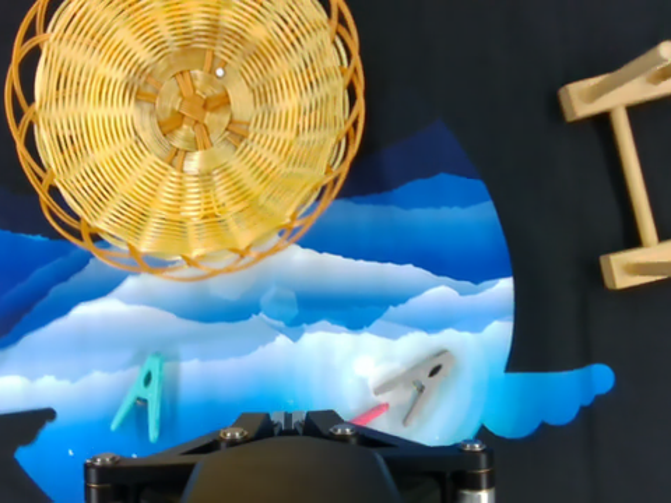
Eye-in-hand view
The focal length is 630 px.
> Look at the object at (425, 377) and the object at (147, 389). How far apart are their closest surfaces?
140 mm
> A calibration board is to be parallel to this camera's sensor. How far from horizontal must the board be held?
2°
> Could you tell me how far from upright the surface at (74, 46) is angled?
60°
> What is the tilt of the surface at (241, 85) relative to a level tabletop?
1°
